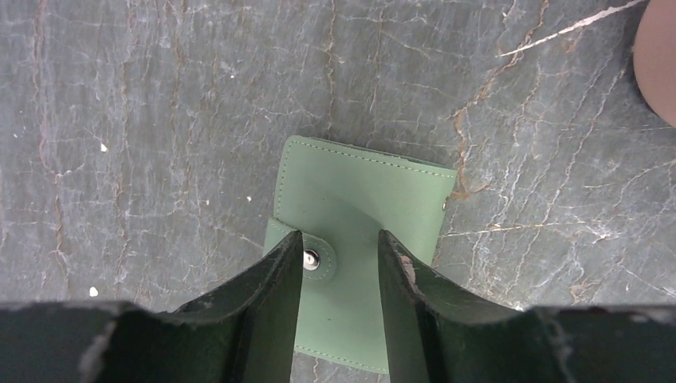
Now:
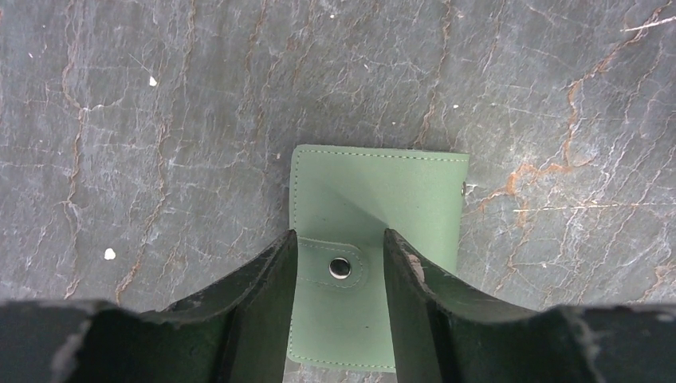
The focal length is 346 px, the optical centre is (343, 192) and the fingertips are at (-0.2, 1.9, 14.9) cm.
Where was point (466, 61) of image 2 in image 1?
[353, 103]
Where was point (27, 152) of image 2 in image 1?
[24, 212]
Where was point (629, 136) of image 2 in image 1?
[522, 158]
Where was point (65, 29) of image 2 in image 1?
[36, 113]
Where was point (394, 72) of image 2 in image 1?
[291, 119]
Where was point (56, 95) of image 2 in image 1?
[37, 165]
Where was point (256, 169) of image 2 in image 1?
[192, 215]
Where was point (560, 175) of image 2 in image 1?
[459, 202]
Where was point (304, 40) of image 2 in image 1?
[213, 100]
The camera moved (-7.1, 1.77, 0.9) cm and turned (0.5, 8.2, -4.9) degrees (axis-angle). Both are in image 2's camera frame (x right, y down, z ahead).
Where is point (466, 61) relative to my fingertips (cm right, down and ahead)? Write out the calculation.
Same point in image 1: (353, 103)
Lens distortion: small
Corrected for the turn = (353, 103) rotated by (-0.5, -8.2, 4.9) degrees = (311, 105)
Shift in x = 311 - 466 = -155 px
Pixels from centre = 311 - 343 = -32 px
Depth = (focal length * move right - pixels from centre * move ahead) / shift = (346 * (-7.1) - (-32) * 0.9) / (-155) = (-2456.6 - (-28.8)) / (-155) = -2427.8 / (-155) = 15.7 cm
Right of the camera = (x - centre x) * depth / focal length = (466 - 343) * 15.7 / 346 = 5.6 cm
Down from the camera = (y - centre y) * depth / focal length = (61 - 192) * 15.7 / 346 = -5.9 cm
From the fingertips = (right, down, depth) - fingertips = (5.6, -5.9, 15.7) - (-0.2, 1.9, 14.9) = (5.8, -7.8, 0.8) cm
If I closed now, would that point be between the fingertips? no
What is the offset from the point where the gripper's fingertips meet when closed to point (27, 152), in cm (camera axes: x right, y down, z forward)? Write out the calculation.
Same point in image 1: (24, 212)
Lens distortion: small
Corrected for the turn = (24, 212) rotated by (-0.5, -8.2, 4.9) degrees = (-83, 184)
Shift in x = -83 - 27 = -110 px
Pixels from centre = -83 - 343 = -426 px
Depth = (focal length * move right - pixels from centre * move ahead) / shift = (346 * (-7.1) - (-426) * 0.9) / (-110) = (-2456.6 - (-383.4)) / (-110) = -2073.2 / (-110) = 18.8 cm
Right of the camera: about -17.4 cm
Down from the camera: about -2.2 cm
From the fingertips = (right, down, depth) - fingertips = (-17.4, -2.2, 18.8) - (-0.2, 1.9, 14.9) = (-17.2, -4.1, 3.9) cm
If I closed now, would that point be between the fingertips? no
